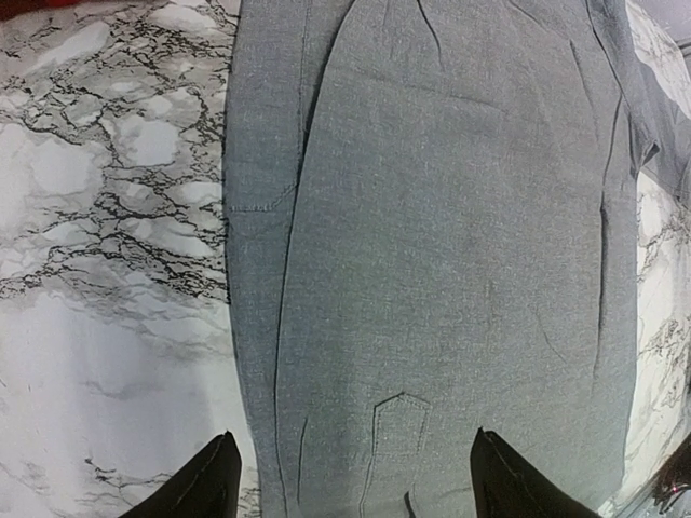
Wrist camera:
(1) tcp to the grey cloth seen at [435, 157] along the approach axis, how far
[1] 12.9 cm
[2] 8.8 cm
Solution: 1
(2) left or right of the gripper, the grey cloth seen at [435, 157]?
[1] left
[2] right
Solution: 2
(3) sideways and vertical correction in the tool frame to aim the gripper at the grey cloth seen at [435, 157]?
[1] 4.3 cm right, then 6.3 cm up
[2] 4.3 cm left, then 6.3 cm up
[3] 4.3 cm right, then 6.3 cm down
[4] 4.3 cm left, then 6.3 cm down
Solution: 1
